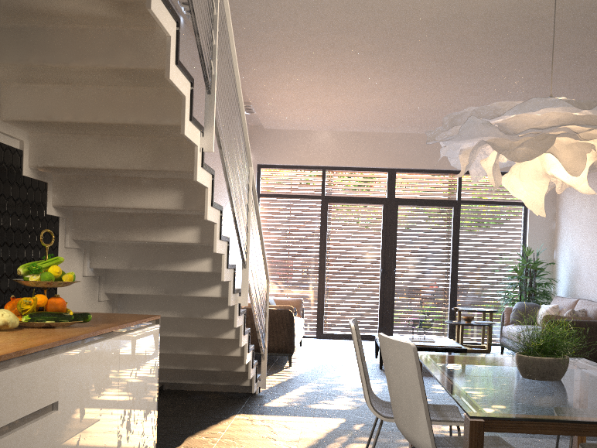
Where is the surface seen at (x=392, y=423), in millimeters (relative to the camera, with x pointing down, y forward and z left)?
(1547, 5195, -730)

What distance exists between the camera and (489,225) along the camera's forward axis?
11498 mm

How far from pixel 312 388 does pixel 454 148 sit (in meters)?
3.88

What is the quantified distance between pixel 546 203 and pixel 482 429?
980 centimetres

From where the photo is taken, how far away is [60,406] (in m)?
2.48

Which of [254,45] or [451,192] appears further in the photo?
[451,192]

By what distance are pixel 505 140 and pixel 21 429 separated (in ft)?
7.13

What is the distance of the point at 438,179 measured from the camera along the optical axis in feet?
38.1

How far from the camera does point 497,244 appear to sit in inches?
451

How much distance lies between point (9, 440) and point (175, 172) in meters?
1.73

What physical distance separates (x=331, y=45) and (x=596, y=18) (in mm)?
2457

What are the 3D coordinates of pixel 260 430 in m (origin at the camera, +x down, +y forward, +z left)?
(1.49, 4.84, 0.28)

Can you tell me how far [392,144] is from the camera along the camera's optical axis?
1151 cm

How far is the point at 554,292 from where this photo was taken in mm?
10650

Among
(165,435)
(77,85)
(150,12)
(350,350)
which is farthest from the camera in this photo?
(350,350)

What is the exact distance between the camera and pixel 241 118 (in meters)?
4.46

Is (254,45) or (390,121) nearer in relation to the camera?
(254,45)

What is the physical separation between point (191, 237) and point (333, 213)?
304 inches

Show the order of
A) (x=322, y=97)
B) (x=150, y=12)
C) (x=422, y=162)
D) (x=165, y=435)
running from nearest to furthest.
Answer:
1. (x=150, y=12)
2. (x=165, y=435)
3. (x=322, y=97)
4. (x=422, y=162)

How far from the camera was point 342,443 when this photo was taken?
451cm

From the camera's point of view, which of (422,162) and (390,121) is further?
(422,162)

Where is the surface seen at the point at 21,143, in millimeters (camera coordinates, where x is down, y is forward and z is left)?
(-396, 3485, 1377)

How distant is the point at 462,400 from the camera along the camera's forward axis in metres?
2.47
